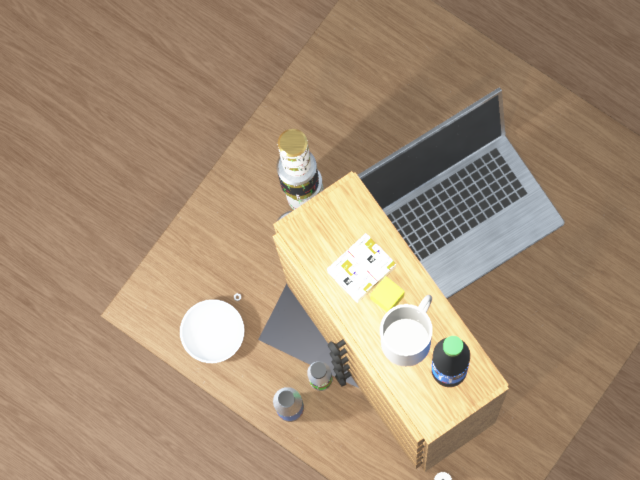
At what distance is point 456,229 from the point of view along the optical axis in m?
3.38

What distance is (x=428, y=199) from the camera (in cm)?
339.7

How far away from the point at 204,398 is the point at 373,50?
3.367 ft

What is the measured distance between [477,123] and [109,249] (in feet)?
3.97

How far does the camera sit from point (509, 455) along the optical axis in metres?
3.28

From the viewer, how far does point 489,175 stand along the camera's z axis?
3.40 meters

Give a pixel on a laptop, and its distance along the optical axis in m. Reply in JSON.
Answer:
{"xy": [463, 196], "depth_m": 3.394}

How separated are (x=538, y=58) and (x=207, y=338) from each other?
1314 millimetres

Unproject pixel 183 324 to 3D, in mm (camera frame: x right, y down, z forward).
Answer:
(-262, 162, 3337)

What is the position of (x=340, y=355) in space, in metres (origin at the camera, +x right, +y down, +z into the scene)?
(0.036, 0.202, 3.037)

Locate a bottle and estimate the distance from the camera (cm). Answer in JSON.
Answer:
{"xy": [450, 361], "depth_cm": 272.0}

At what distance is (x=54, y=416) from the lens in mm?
4081

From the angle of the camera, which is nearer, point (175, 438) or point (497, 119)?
point (497, 119)

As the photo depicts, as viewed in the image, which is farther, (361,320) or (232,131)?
(232,131)

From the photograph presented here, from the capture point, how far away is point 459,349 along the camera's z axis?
2668 millimetres

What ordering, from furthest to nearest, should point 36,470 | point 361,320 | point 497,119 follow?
point 36,470 > point 497,119 > point 361,320

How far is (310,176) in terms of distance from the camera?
320.3 centimetres

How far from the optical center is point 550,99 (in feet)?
11.30

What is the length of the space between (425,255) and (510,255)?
164mm
